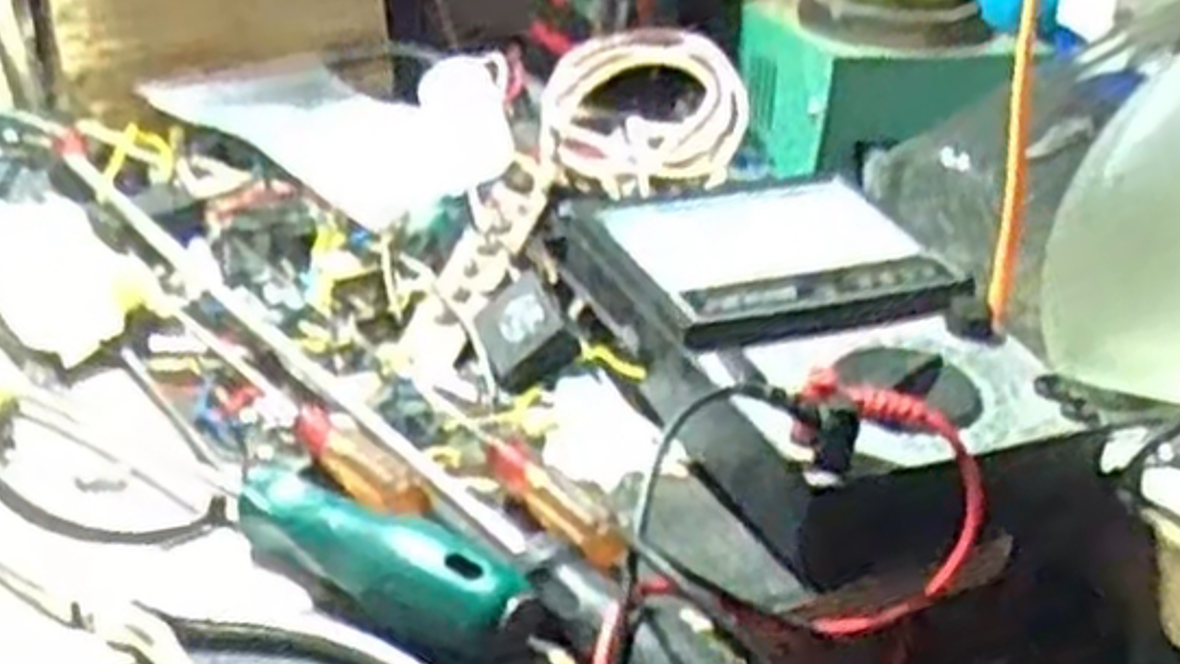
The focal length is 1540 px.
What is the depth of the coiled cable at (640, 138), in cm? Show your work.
Opposite edges: (539, 113), (749, 113)
Physical span ≈ 8.9 cm
Span in the image = 749 − 539 = 210 px
Distance from the camera = focal length × physical span / span in the image = 1540 × 8.9 / 210 = 65.3 cm
